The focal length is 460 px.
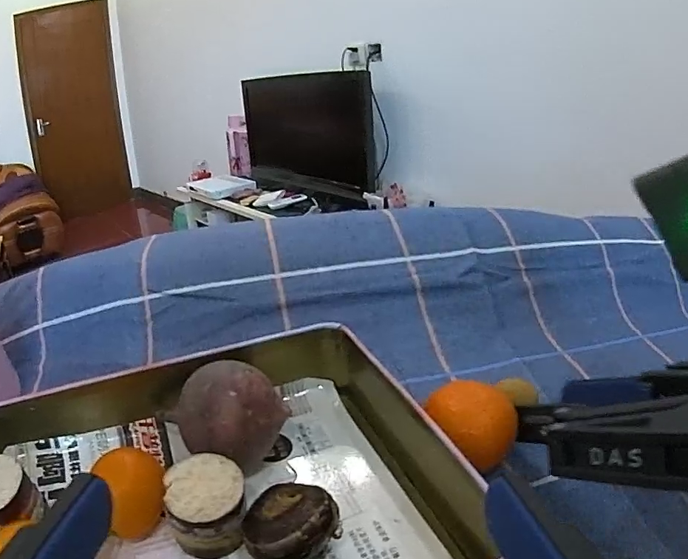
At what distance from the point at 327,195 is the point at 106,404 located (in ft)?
5.081

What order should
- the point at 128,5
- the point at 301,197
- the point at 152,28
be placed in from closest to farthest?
the point at 301,197
the point at 152,28
the point at 128,5

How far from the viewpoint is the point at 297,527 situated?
0.134m

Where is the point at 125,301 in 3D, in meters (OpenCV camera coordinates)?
(-0.147, 0.012, 0.281)

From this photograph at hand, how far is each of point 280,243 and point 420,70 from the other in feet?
4.459

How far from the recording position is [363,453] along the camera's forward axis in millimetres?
205

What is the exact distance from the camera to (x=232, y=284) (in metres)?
0.290

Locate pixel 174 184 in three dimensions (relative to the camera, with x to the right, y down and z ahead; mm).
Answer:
(-1279, -765, 3261)

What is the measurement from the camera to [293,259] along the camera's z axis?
0.303 m

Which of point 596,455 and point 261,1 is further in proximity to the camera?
point 261,1

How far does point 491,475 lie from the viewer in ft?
0.625

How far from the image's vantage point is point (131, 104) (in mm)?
3525

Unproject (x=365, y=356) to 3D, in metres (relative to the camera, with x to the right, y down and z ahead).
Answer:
(0.010, 0.035, 0.203)

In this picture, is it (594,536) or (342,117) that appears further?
(342,117)

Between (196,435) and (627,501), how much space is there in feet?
0.669

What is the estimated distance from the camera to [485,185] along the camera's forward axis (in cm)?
138.7

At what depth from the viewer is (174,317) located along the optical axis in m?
0.279

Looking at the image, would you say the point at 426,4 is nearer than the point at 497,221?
No

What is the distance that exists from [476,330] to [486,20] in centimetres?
127.7

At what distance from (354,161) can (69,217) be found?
3162mm

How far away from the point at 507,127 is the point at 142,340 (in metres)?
1.285

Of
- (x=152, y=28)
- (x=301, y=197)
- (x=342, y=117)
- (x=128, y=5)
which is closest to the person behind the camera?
(x=342, y=117)

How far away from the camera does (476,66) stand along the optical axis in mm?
1271
